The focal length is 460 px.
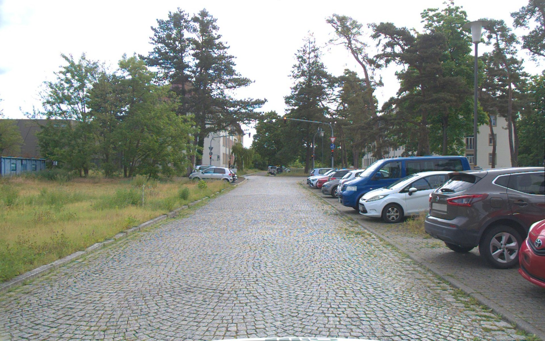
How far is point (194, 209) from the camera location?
18.6 meters

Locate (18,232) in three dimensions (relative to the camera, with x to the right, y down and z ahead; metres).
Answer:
(-5.92, 1.40, 10.49)

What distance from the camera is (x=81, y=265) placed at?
7.59 metres

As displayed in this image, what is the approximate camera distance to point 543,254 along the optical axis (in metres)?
5.81

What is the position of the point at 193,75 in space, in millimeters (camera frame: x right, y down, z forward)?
(-11637, -12189, 63849)

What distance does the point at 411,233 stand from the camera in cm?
1165

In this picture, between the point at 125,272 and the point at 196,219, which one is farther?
the point at 196,219

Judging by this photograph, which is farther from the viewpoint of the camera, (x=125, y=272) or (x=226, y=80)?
(x=226, y=80)

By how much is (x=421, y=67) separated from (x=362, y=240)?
35492 mm

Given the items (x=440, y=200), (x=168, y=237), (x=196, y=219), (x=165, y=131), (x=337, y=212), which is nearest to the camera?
(x=440, y=200)

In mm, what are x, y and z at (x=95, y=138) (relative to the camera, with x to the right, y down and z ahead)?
(-15836, -2414, 40086)

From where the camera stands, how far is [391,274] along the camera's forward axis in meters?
6.89

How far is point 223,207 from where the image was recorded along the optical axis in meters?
18.4

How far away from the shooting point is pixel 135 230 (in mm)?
11513

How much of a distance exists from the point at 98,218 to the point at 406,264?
29.9 ft

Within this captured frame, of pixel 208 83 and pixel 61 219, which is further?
pixel 208 83

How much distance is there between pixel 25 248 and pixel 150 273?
229cm

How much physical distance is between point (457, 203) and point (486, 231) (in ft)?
2.02

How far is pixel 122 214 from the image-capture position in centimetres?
1394

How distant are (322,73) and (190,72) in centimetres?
2533

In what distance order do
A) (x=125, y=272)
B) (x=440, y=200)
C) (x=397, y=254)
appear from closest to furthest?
(x=125, y=272) → (x=440, y=200) → (x=397, y=254)

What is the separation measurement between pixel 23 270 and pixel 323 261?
4549 mm

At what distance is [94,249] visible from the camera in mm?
8972
